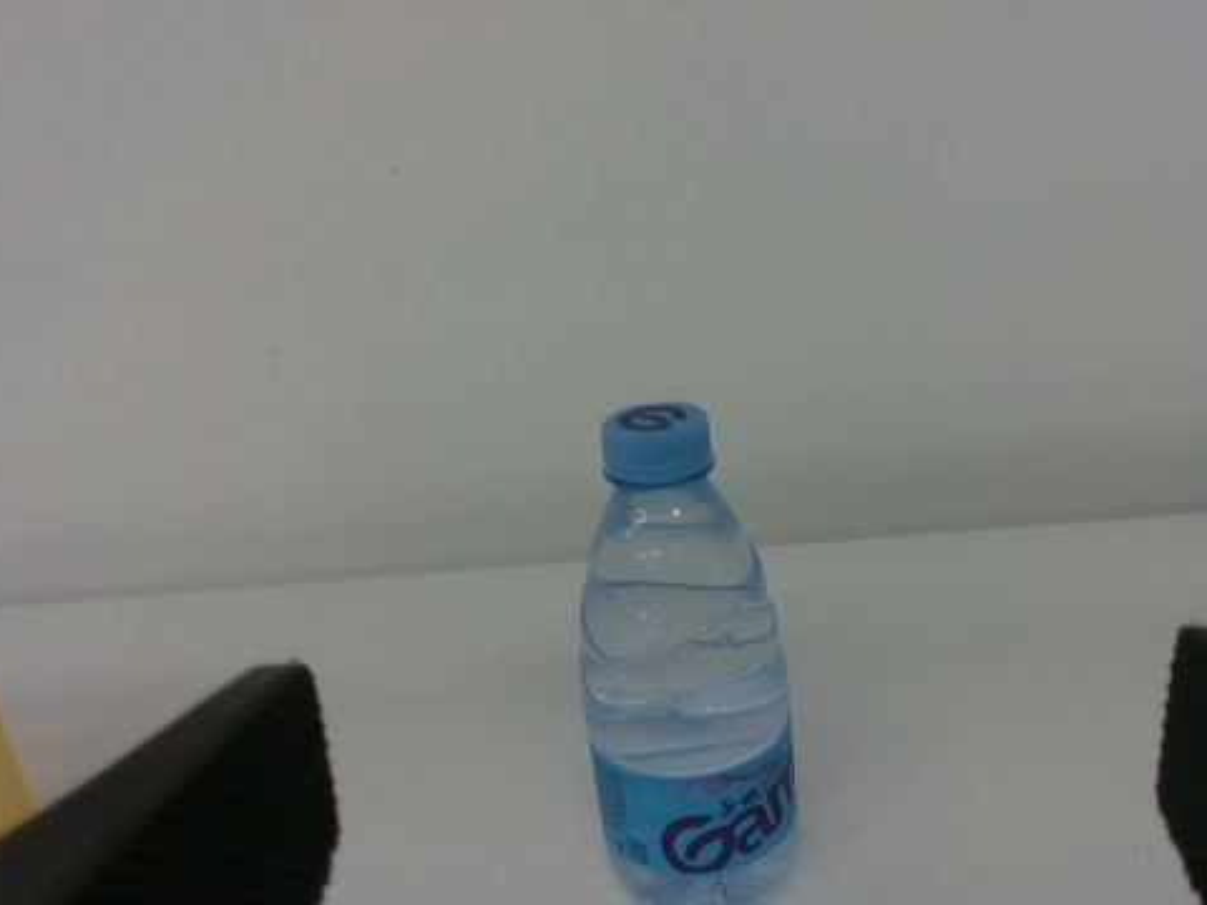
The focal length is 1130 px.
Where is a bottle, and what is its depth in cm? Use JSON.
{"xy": [687, 702], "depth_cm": 32.3}
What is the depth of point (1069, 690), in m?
0.463
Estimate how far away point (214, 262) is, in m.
0.588
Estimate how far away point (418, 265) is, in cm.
59.1
